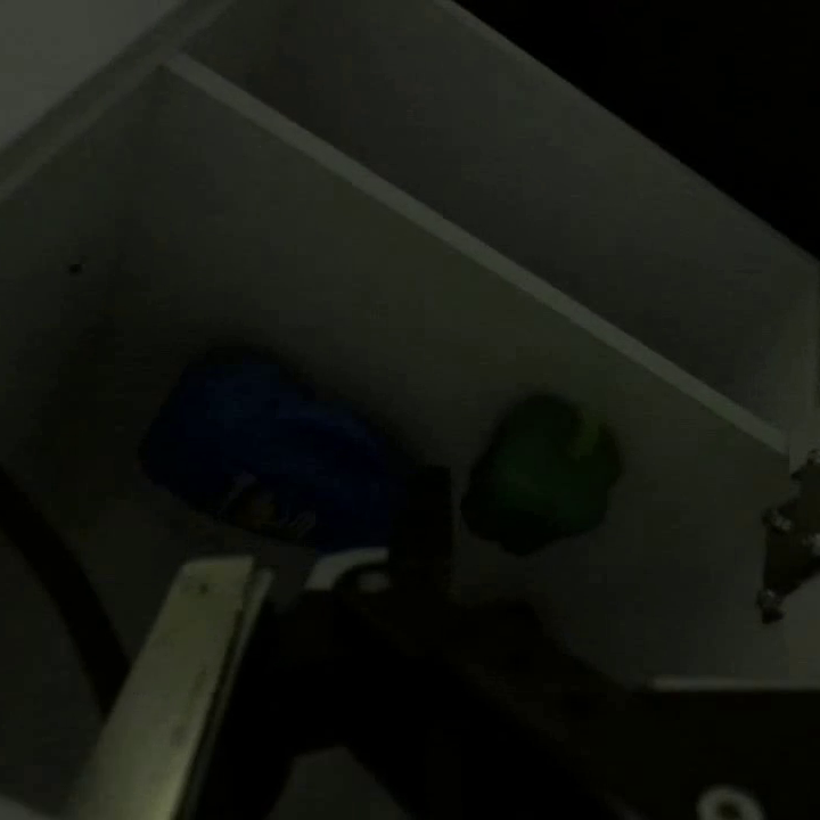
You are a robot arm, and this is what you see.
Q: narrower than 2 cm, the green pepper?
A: No
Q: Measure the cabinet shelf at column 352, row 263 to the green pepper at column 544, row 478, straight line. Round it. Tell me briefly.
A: Looks like 10 cm.
